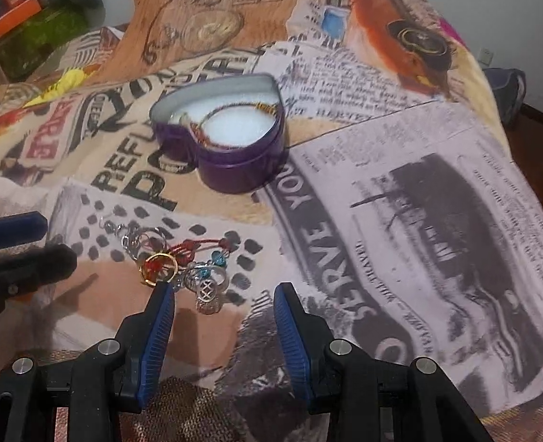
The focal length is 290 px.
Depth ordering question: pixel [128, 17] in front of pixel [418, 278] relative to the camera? no
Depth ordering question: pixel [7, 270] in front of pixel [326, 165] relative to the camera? yes
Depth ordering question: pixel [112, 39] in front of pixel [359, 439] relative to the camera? no
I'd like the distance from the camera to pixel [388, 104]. Its depth is about 23.6 cm.
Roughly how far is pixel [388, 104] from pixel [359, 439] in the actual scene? ~25.4 cm
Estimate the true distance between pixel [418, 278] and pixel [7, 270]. Best guess: 20.2 cm.
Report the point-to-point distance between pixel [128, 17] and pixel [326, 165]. That's roughly 171.5 cm.
